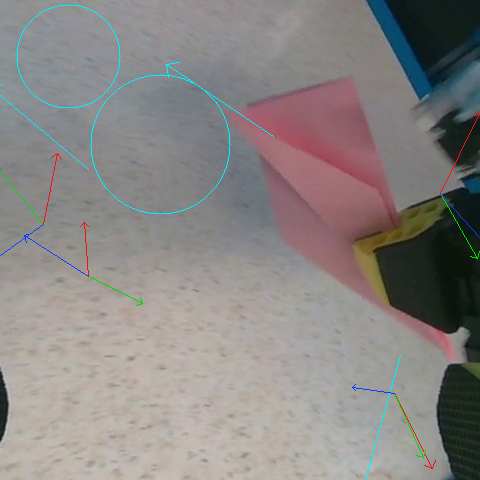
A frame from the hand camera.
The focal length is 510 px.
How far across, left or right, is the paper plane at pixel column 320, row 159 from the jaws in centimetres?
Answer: Right 5.4 centimeters
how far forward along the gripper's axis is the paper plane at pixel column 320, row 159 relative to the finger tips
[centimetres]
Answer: 20.0 centimeters
